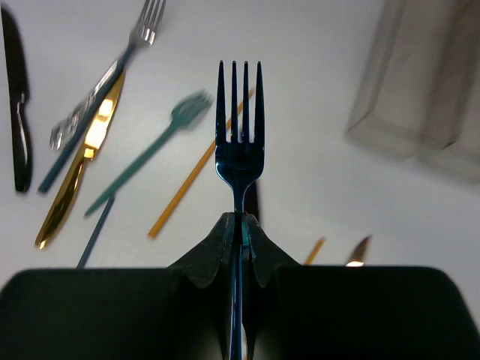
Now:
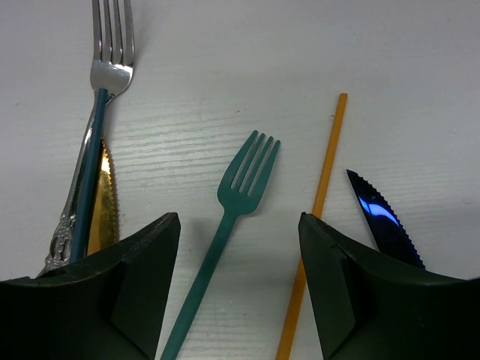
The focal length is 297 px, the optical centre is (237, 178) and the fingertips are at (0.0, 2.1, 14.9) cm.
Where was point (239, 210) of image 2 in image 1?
[180, 122]
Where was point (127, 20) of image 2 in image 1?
[162, 9]
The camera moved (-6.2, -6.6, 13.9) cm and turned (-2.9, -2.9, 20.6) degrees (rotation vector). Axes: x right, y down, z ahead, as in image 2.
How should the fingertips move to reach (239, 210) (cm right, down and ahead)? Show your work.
Same point in image 1: (180, 122)
Lens distortion: small
Corrected for the turn = (180, 122) rotated by (2.9, 2.9, -20.6) degrees = (176, 128)
Disparity in y = 128 - 210 = -82 px
Pixels from centre = 128 - 178 = -50 px
Depth = (focal length × move down - pixels from centre × move ahead) / disparity = (297 × (-6.6) - (-50) × 13.9) / (-82) = (-1960.2 - (-695)) / (-82) = -1265.2 / (-82) = 15.4 cm
Right of the camera = (x - centre x) × depth / focal length = (239 - 237) × 15.4 / 297 = 0.1 cm
Down from the camera = (y - centre y) × depth / focal length = (210 - 178) × 15.4 / 297 = 1.7 cm
Offset = (right, down, depth) - fingertips = (0.1, 1.7, 15.4) - (0.0, 2.1, 14.9) = (0.1, -0.4, 0.5) cm
Between the fingers? maybe
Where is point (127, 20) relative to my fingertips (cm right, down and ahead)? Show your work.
Same point in image 1: (162, 9)
Lens distortion: small
Corrected for the turn = (162, 9) rotated by (2.9, 2.9, -20.6) degrees = (118, 27)
Disparity in x = 118 - 127 = -9 px, too small to triangulate
Estimated depth ≈ 17.5 cm
Right of the camera ≈ -6.5 cm
Down from the camera ≈ -9.5 cm
Offset = (right, down, depth) - fingertips = (-6.5, -9.5, 17.5) - (0.0, 2.1, 14.9) = (-6.5, -11.6, 2.6) cm
Between the fingers? no
